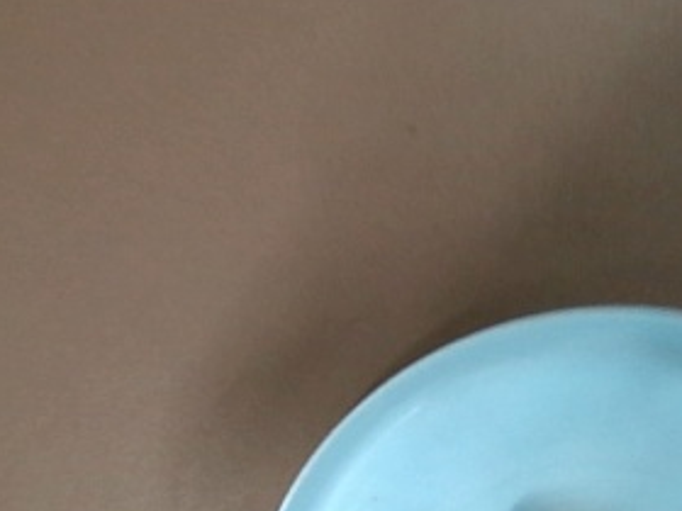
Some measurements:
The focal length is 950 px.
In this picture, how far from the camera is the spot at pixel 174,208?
around 26.5 centimetres

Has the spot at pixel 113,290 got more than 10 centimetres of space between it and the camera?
yes

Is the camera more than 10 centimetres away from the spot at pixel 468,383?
yes

